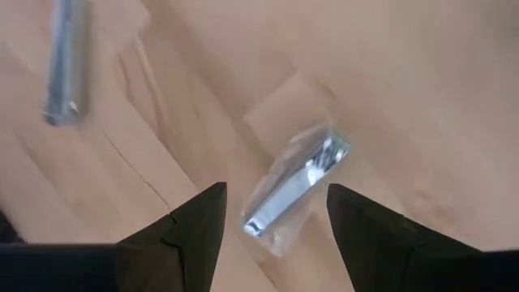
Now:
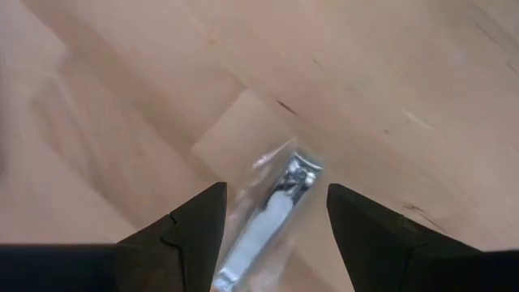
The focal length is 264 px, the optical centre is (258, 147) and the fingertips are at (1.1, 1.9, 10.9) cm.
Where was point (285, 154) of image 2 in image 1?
[320, 132]
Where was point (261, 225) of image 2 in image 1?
[291, 188]
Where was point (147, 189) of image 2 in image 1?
[203, 147]
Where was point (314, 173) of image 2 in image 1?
[343, 151]
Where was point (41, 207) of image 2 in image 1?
[116, 147]
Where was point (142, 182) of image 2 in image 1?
[199, 140]
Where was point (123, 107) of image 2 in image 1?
[190, 74]
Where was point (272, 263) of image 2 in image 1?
[294, 220]
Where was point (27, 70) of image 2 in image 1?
[115, 31]
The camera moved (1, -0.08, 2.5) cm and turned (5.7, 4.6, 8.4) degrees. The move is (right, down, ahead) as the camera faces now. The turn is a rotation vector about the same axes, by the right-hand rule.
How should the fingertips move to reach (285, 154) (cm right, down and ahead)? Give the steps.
Same point in image 1: (320, 132)
Lens distortion: small, but the point shifts too little to triangulate reliably
Estimated depth ≈ 12.6 cm
Right of the camera = (x − centre x) × depth ÷ focal length = (285 − 258) × 12.6 ÷ 264 = 1.3 cm
Down from the camera = (y − centre y) × depth ÷ focal length = (154 − 147) × 12.6 ÷ 264 = 0.3 cm
Offset = (right, down, depth) − fingertips = (1.3, 0.3, 12.6) − (1.1, 1.9, 10.9) = (0.2, -1.6, 1.7) cm
Would closing now pinch that exact spot? no
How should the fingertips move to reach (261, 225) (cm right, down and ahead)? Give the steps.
Same point in image 1: (291, 188)
Lens distortion: small
With the camera's turn undone = (291, 188) rotated by (-5.7, -4.6, -8.4) degrees = (278, 211)
Disparity in x = 278 − 261 = 17 px
Pixels from centre = 278 − 258 = 20 px
Depth = (focal length × move right − pixels from centre × move ahead) ÷ disparity = (264 × 1 − 20 × 2.5) ÷ 17 = (264 − 50) ÷ 17 = 214 ÷ 17 = 12.6 cm
Right of the camera = (x − centre x) × depth ÷ focal length = (261 − 258) × 12.6 ÷ 264 = 0.1 cm
Down from the camera = (y − centre y) × depth ÷ focal length = (225 − 147) × 12.6 ÷ 264 = 3.7 cm
Offset = (right, down, depth) − fingertips = (0.1, 3.7, 12.6) − (1.1, 1.9, 10.9) = (-1.0, 1.8, 1.7) cm
Would closing now pinch that exact spot? no
